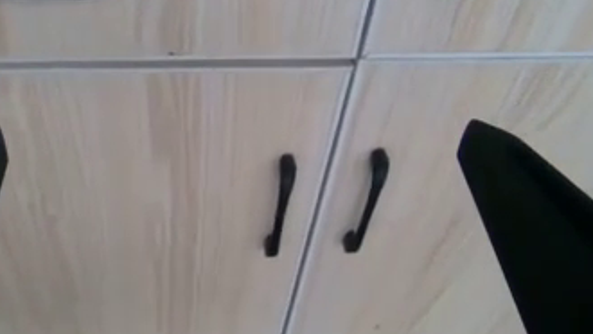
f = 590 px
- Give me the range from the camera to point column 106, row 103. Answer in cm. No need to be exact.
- 41 centimeters
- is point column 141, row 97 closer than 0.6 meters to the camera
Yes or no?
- yes
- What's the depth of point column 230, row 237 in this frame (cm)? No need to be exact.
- 58 centimeters
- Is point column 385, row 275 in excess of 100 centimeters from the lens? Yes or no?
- no
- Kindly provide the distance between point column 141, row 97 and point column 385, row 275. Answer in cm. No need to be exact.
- 37 centimeters
